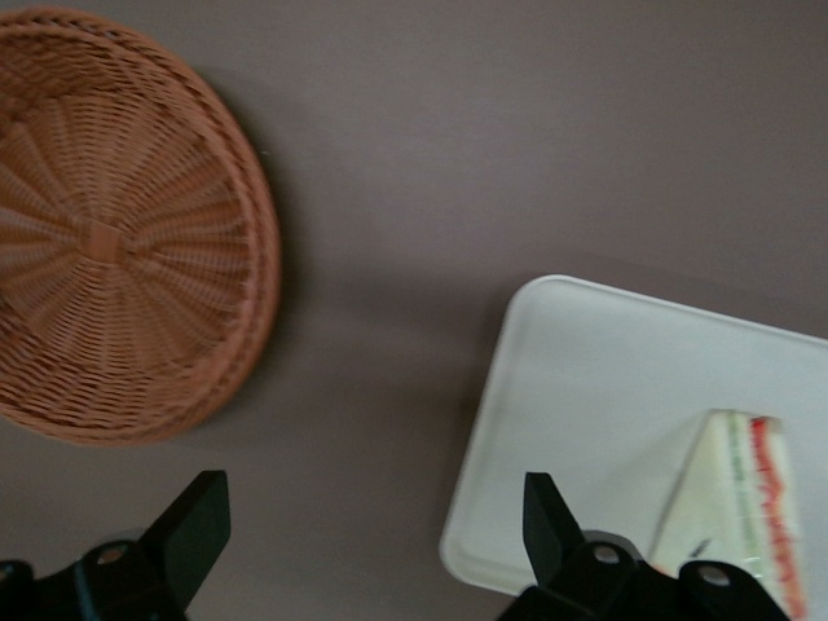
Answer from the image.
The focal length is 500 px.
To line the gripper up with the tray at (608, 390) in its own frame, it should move 15.8 centimetres to the right and 3.9 centimetres down.
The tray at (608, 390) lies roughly 26.7 centimetres from the fingertips.
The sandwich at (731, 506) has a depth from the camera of 34.9 centimetres.
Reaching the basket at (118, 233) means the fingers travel 21.3 centimetres to the left, 7.9 centimetres up and 23.1 centimetres forward.
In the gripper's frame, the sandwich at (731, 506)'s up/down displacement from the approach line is 11.0 centimetres down.
